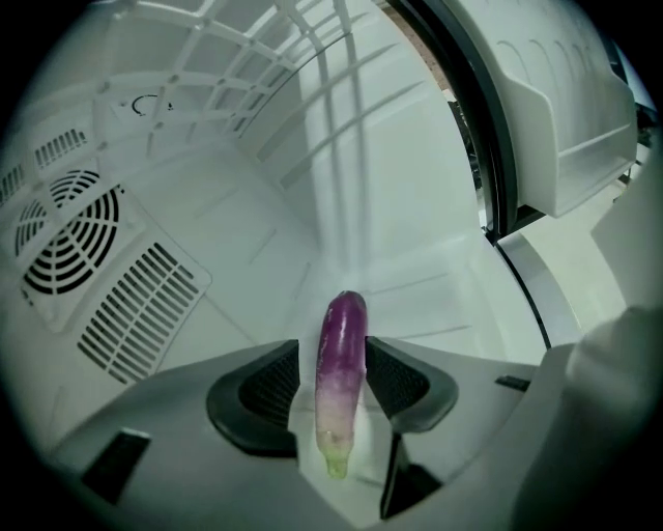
Prompt: Please report the distance between the lens and the spot at pixel x=210, y=143. Use a full sentence.
Response: The spot at pixel x=210, y=143 sits 4.5 inches from the camera.

Prompt: is the spot at pixel x=344, y=241 further away than 16 inches from cam
Return a boolean.
Response: False

Prompt: What depth does the camera see the spot at pixel x=407, y=236 at? Use a full sentence.
Response: The spot at pixel x=407, y=236 lies at roughly 7.3 inches from the camera.

Prompt: closest to cam between the spot at pixel x=247, y=217 and the spot at pixel x=336, y=207? Use a full sentence.
Response: Of the spot at pixel x=247, y=217 and the spot at pixel x=336, y=207, the lower depth value goes to the spot at pixel x=247, y=217.

Prompt: I want to know how far the spot at pixel x=271, y=191 is from the camera. Use a full sentence.
Response: Looking through the camera, the spot at pixel x=271, y=191 is about 6.4 inches away.

Prompt: More than 9 inches between the camera and the spot at pixel x=351, y=184? Return a boolean.
Response: False

